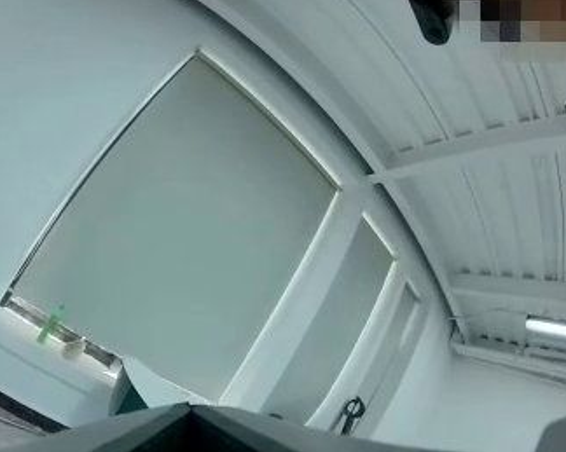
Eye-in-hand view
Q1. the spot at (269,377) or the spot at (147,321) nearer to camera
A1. The spot at (147,321).

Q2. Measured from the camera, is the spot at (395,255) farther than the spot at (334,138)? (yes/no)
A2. Yes.

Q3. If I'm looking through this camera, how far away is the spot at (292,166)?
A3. 2.17 meters.

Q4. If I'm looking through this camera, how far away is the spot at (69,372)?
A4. 0.90 meters.

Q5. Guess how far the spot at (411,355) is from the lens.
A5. 2.90 meters.

